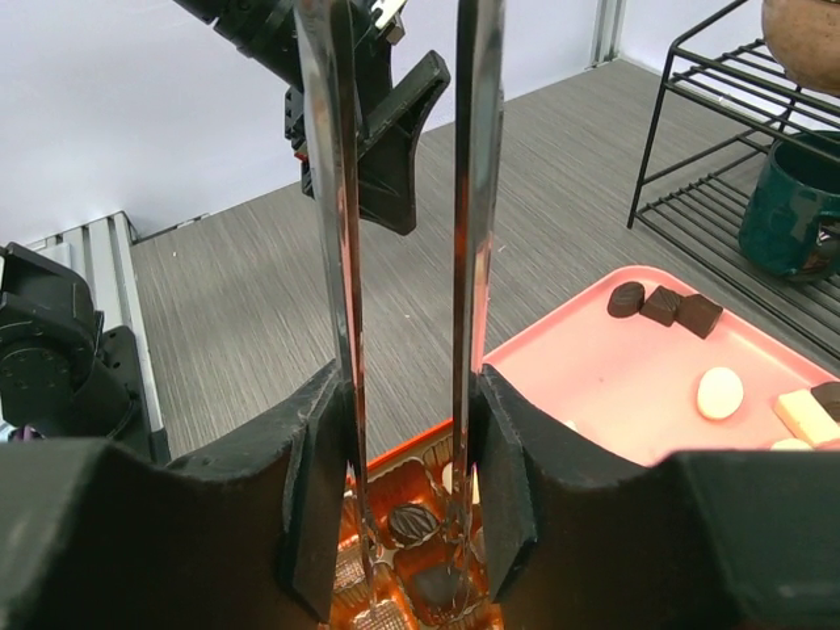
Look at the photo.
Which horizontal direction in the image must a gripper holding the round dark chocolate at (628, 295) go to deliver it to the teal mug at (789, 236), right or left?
right
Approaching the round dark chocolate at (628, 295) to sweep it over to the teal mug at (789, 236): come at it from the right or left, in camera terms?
left
